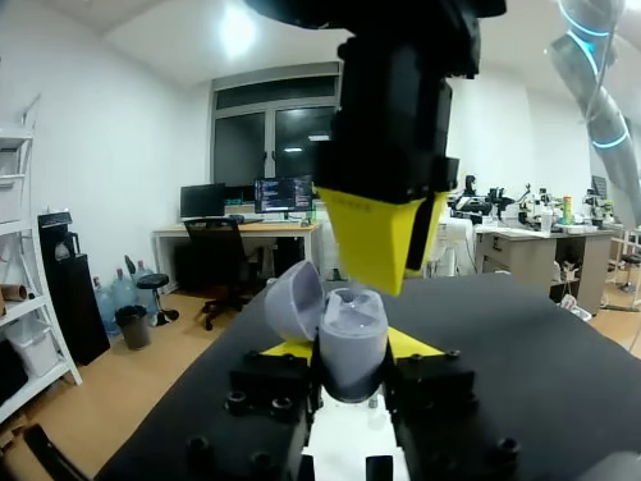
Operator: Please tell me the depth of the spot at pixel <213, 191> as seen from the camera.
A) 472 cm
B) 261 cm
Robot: B
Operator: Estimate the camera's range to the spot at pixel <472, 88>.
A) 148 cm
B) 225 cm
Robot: B
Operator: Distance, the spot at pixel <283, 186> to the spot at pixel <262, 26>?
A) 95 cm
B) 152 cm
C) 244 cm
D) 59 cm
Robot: B
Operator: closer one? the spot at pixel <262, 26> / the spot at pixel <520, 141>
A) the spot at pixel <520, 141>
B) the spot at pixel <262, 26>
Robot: B
